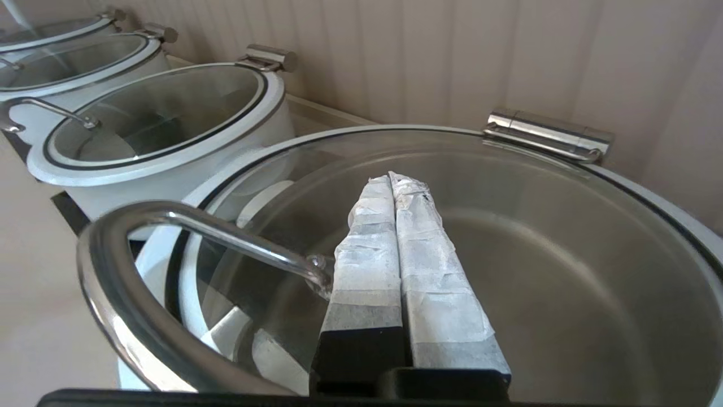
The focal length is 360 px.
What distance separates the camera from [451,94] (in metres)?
0.489

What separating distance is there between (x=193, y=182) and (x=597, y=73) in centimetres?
45.3

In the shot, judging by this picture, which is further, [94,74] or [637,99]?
[94,74]

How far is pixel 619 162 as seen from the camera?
38.4cm

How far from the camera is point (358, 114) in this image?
2.105ft

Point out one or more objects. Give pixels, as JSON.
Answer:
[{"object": "steel handle", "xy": [130, 316]}, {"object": "glass", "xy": [536, 238]}]

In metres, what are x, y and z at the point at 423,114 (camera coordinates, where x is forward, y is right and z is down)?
(0.539, 0.091, -0.140)

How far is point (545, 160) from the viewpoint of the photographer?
321 millimetres

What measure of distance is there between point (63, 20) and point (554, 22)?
1465 mm

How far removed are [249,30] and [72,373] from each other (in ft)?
2.180

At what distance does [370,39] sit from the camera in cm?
53.4

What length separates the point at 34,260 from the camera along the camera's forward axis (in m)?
0.476

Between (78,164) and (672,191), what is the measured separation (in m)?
0.652

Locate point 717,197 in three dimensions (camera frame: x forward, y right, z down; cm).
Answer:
(33.9, 34.1, -1.0)

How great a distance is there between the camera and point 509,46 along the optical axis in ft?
1.320

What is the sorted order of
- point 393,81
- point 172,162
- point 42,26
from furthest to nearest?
point 42,26 → point 393,81 → point 172,162

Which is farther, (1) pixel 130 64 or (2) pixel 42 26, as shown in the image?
(2) pixel 42 26

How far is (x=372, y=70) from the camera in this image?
56.6 cm
